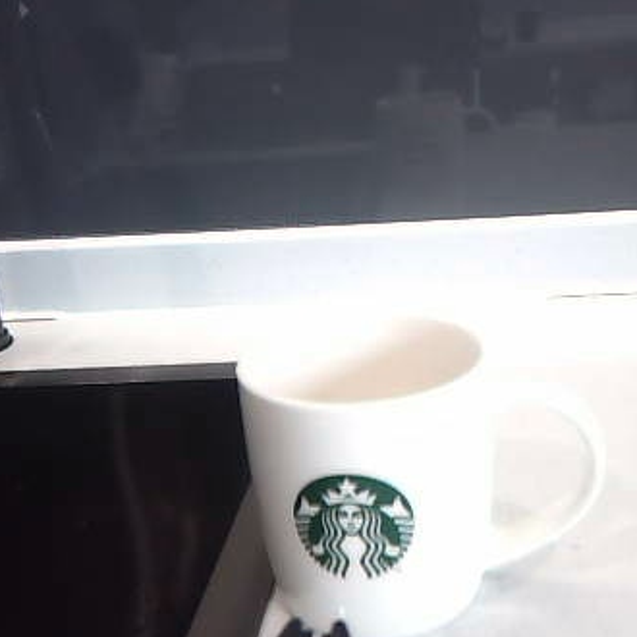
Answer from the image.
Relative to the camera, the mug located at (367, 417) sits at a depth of 26.0 centimetres.
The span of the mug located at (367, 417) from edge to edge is 11.7 centimetres.
